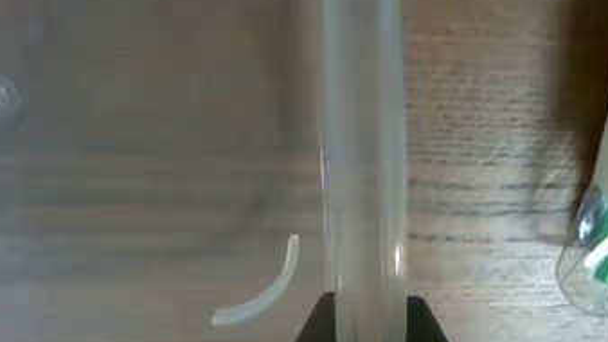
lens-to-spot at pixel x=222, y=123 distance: 17 centimetres.
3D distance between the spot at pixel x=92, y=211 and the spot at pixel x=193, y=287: 4 centimetres.
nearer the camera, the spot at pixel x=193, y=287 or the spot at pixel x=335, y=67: The spot at pixel x=335, y=67.
